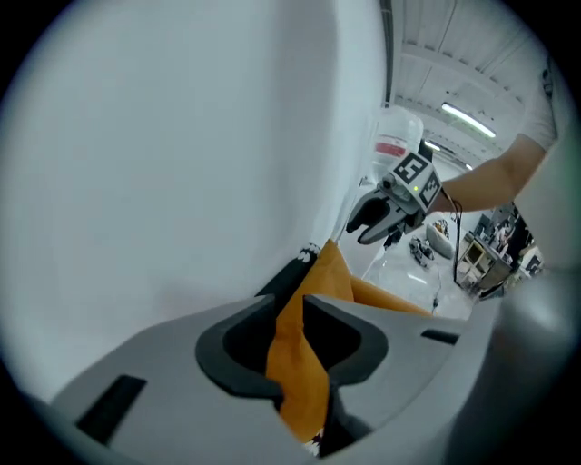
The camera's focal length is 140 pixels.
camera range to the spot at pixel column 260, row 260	12 inches.
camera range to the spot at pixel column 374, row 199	10 inches.
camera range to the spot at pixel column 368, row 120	27 inches.
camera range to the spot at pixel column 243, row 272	10 inches.
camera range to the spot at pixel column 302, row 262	17 inches.
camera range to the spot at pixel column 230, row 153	5 inches.
